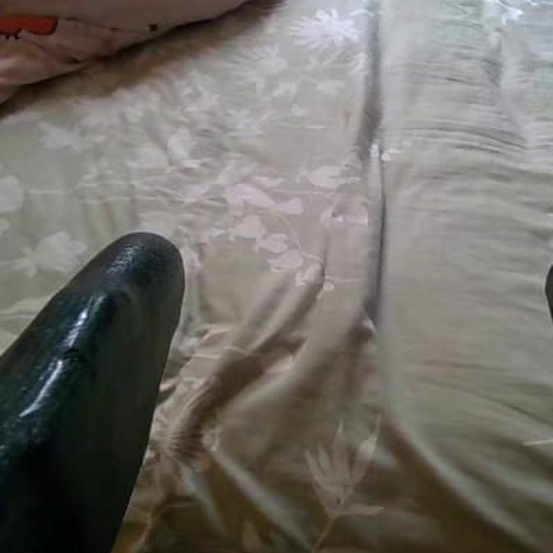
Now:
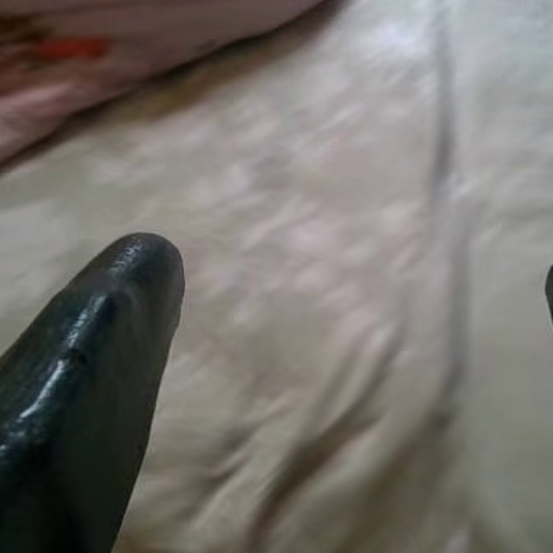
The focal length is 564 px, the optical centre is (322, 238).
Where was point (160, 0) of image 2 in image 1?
out of view
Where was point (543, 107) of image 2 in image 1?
[464, 85]
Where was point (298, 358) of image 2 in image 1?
[230, 295]
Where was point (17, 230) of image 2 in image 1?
out of view
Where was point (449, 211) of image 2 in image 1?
[374, 171]
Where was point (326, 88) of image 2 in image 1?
[265, 68]
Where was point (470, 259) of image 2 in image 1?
[391, 212]
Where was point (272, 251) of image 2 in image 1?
[209, 206]
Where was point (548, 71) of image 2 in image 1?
[470, 55]
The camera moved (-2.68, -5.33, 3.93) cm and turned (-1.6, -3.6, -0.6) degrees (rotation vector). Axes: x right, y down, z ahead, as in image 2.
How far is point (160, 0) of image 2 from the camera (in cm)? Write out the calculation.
Same point in image 1: out of view, so can't triangulate
Depth by eye ≈ 55.6 cm
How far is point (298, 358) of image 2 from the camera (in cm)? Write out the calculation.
Same point in image 1: (230, 295)
Lens distortion: small
Corrected for the turn = (230, 295) rotated by (1.6, 3.6, 0.6) degrees = (266, 278)
Parallax in y = 278 - 358 = -80 px
Pixels from centre = 278 - 238 = 40 px
Depth = (focal length × move down - pixels from centre × move ahead) / parallax = (564 × (-5.33) - 40 × 3.93) / (-80) = (-3006.12 - 157.2) / (-80) = -3163.32 / (-80) = 39.5 cm
